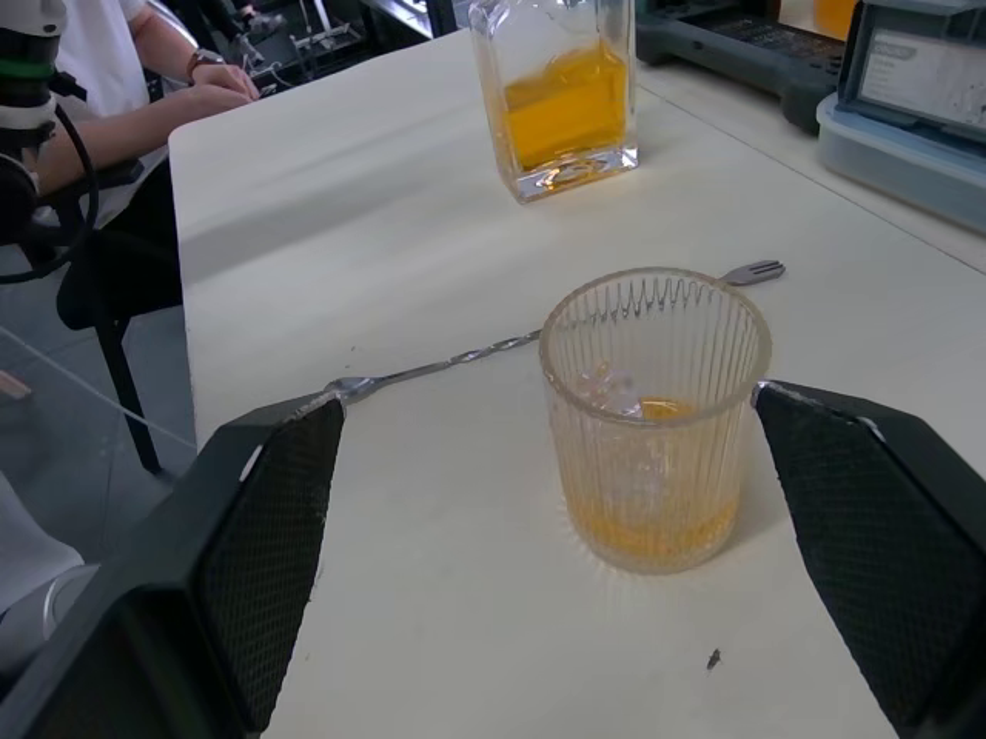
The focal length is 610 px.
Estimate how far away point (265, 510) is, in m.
0.070
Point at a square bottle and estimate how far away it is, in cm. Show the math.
Pixel: (558, 96)
Edges: (486, 102), (633, 96)
Size in the image = √((633 − 486)² + (102 − 96)²) = 147 px
True size ≈ 9.5 cm
Depth = focal length × true size / size in the image = 610 × 9.5 / 147 = 39.4 cm
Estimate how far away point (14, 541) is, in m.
0.846
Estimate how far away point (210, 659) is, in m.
0.061
